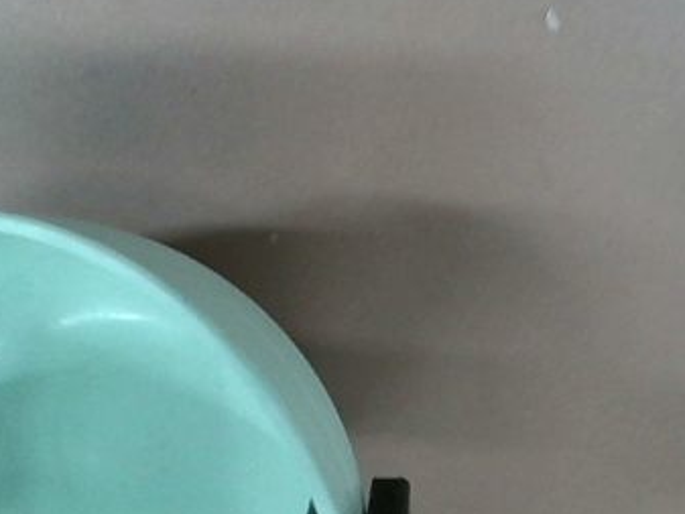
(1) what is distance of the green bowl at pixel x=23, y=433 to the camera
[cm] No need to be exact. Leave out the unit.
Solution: 21
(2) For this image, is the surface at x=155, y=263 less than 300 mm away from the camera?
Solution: Yes.
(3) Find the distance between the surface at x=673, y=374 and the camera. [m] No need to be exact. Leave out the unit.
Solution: 0.21
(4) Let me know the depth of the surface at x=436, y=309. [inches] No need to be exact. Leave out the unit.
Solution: 9
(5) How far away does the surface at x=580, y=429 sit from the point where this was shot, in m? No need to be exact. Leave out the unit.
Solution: 0.22
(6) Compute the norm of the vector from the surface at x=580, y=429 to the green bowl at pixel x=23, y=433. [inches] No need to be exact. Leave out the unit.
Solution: 6
